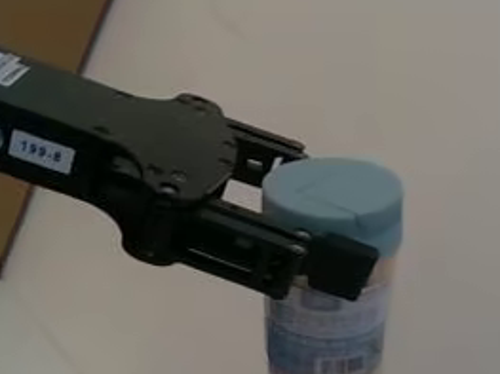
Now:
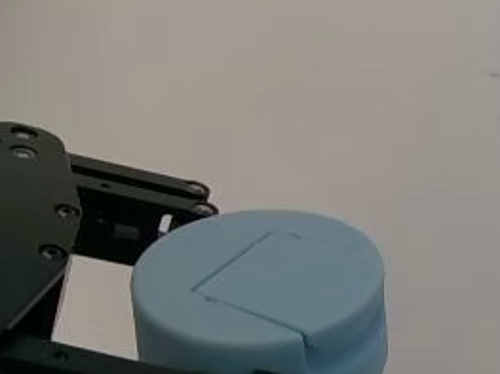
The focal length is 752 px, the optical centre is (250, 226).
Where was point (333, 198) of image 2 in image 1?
hidden
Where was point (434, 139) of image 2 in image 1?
[454, 228]
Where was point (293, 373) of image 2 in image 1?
moved
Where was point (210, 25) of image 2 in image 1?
[274, 112]
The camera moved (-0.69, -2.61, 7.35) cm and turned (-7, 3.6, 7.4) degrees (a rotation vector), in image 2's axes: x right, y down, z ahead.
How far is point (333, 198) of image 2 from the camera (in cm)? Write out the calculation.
Match in image 1: hidden, so can't triangulate
Estimated depth ≈ 49.9 cm
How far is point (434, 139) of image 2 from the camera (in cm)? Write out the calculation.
Match in image 1: (454, 228)
Lens distortion: small
Corrected for the turn = (454, 228) rotated by (7, -3.6, -7.4) degrees = (398, 113)
Parallax in x = 398 - 434 = -36 px
Pixels from centre = 398 - 250 = 148 px
Depth = (focal length * move right - pixels from centre * move ahead) / parallax = (752 * (-0.69) - 148 * 7.35) / (-36) = (-518.88 - 1087.8) / (-36) = -1606.68 / (-36) = 44.6 cm
